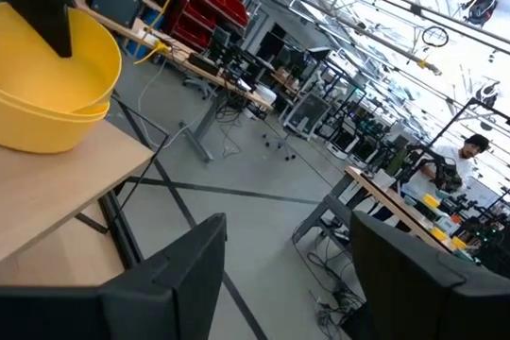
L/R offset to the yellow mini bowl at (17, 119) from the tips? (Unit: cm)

19.6 cm left.

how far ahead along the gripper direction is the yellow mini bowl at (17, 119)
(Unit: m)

About 0.139 m.

